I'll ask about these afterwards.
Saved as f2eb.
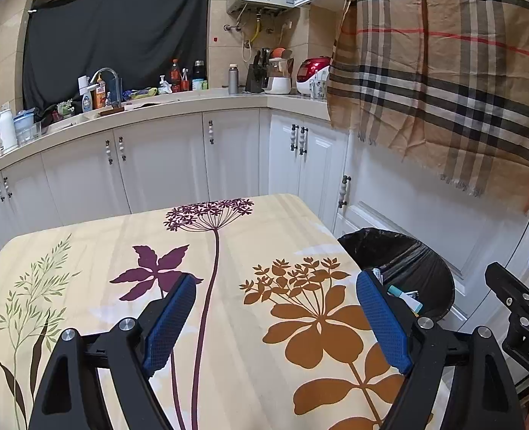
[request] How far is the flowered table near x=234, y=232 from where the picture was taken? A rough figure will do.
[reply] 15 inches.
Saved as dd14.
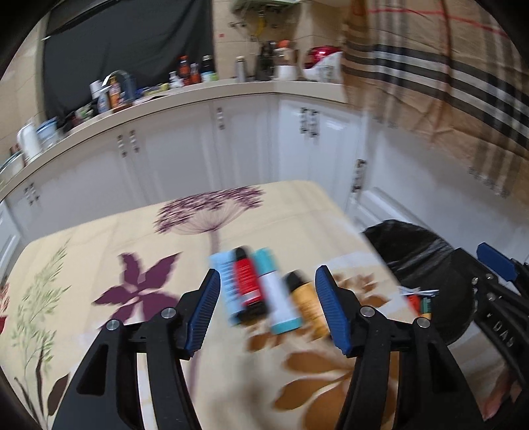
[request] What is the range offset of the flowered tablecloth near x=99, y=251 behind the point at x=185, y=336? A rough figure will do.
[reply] 6 inches farther.
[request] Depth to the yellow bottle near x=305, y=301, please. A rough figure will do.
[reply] Approximately 6 inches.
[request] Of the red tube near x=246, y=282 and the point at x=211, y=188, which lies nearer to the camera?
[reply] The closer one is the red tube near x=246, y=282.
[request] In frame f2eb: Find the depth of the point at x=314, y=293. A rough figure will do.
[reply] I'd estimate 10 inches.
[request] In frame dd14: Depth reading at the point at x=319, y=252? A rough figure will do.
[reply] It's roughly 9 inches from the lens.
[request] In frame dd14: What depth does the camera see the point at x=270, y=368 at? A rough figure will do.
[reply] 5 inches.
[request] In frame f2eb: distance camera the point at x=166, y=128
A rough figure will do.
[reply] Looks like 38 inches.
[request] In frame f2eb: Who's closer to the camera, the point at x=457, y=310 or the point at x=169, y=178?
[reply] The point at x=457, y=310 is the nearer one.
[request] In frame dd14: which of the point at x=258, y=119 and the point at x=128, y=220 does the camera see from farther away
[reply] The farther one is the point at x=258, y=119.
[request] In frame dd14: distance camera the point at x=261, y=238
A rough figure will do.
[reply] Somewhere near 10 inches.
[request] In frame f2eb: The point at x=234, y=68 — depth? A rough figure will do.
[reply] That's 52 inches.
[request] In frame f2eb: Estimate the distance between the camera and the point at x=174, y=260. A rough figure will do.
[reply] The camera is 12 inches from the point at x=174, y=260.
